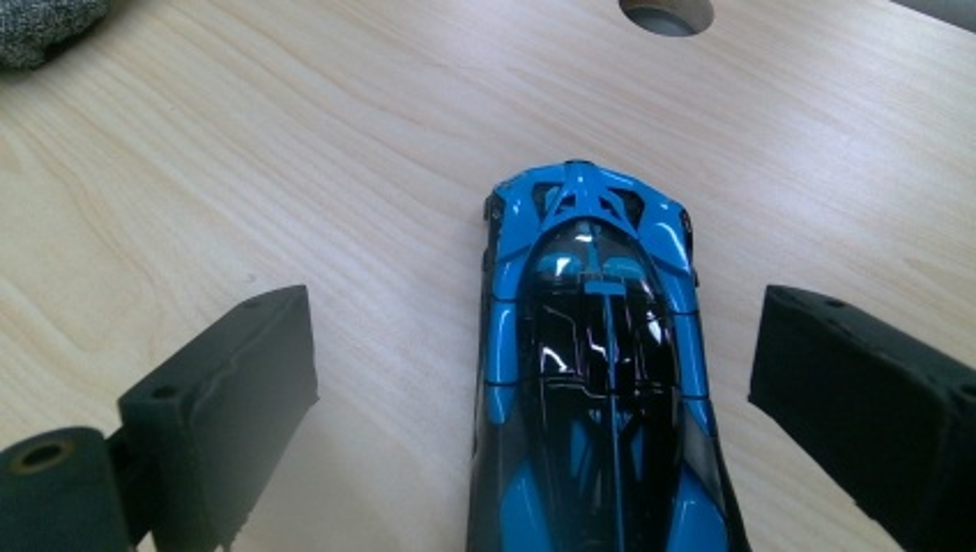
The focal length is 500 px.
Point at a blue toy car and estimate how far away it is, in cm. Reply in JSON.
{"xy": [601, 477], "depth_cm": 11.7}
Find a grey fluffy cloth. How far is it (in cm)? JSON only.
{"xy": [26, 26], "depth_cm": 20.4}
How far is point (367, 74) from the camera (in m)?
0.22
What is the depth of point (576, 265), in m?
0.15
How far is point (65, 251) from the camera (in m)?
0.17
